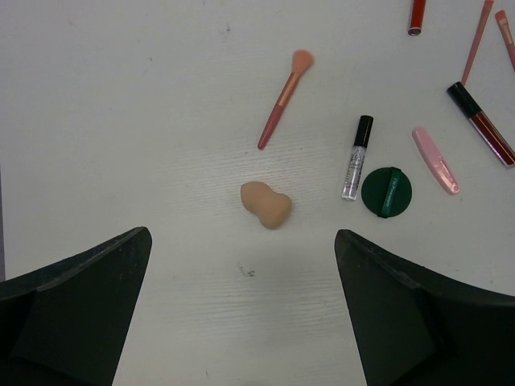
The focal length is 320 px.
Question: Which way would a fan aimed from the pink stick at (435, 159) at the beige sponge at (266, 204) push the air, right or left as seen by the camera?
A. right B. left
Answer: B

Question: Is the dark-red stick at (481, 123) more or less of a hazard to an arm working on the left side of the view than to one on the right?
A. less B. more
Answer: A

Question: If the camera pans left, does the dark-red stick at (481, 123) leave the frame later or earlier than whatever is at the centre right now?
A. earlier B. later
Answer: A

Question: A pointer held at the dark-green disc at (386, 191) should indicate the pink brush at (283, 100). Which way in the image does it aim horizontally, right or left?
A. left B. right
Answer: A

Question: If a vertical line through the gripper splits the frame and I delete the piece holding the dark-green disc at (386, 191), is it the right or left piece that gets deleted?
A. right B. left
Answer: A

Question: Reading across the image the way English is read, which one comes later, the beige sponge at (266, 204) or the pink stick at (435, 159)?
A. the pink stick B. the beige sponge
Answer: A

